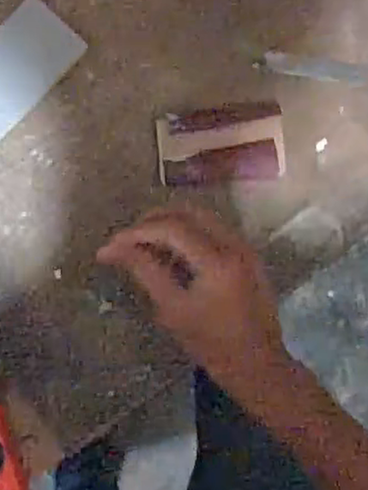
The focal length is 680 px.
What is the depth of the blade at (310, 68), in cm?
60.0
